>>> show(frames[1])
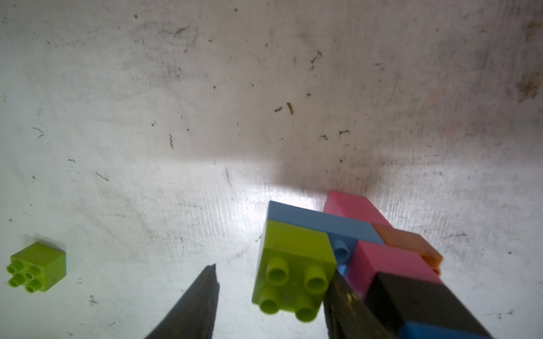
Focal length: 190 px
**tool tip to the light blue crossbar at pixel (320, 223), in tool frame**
Right by 1.0 inches, up by 0.8 inches, forward by 0.6 inches

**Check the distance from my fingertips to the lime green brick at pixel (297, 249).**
Roughly 1.1 inches

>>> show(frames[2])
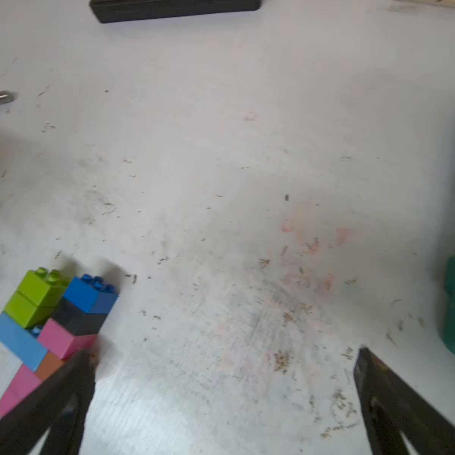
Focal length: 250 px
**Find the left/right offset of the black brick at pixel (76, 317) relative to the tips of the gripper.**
Left by 5.2 inches

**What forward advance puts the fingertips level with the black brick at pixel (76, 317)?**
Roughly 4.0 inches

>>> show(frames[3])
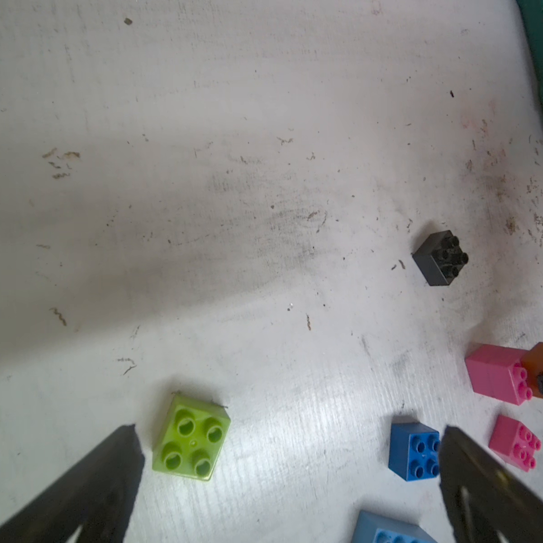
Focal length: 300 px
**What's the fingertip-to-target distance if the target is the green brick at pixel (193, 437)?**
Roughly 3.5 inches

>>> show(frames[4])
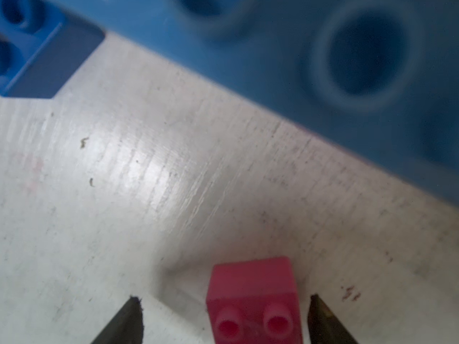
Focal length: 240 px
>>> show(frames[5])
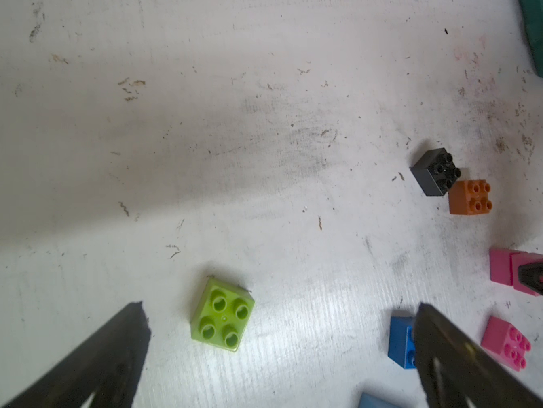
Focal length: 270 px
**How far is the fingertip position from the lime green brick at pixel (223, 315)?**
Roughly 3.8 inches

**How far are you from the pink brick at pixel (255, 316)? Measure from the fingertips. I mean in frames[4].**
Roughly 0.7 inches

